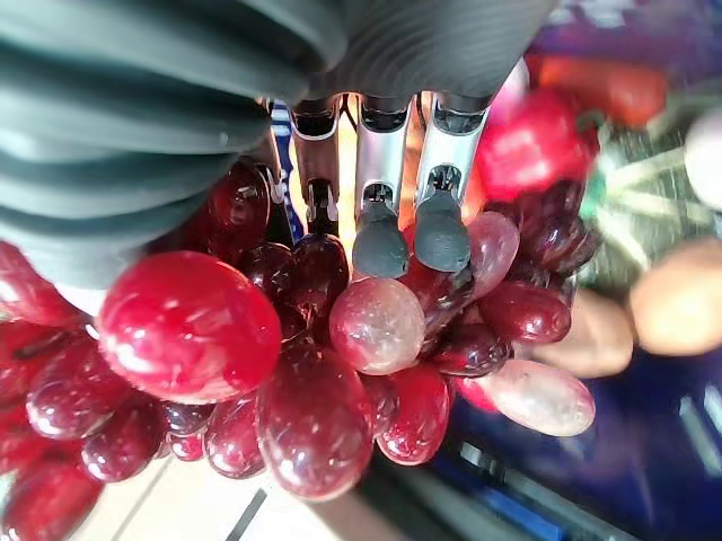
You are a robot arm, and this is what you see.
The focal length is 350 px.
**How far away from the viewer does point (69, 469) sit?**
Roughly 9.3 centimetres

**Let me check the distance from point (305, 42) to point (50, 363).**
Roughly 9.1 centimetres

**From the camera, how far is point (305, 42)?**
Roughly 5.0 centimetres

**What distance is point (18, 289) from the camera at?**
Roughly 7.8 centimetres

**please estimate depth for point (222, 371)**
Roughly 6.5 centimetres

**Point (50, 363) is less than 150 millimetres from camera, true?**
Yes

